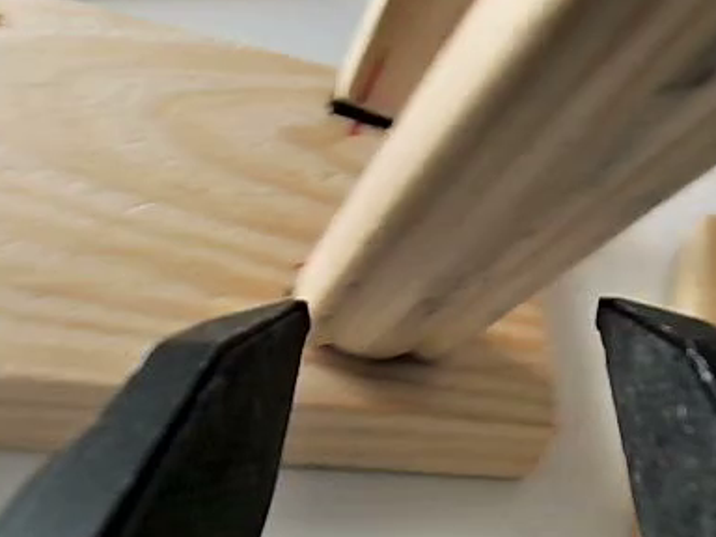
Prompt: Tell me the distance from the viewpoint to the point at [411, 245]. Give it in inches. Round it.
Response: 4 in

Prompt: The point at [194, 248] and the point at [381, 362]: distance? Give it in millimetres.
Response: 50 mm

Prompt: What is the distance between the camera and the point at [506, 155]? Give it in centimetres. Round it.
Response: 7 cm

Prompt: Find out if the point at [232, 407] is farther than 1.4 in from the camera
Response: yes

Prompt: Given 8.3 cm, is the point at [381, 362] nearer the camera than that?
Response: no

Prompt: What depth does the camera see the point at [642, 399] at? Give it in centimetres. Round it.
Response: 8 cm

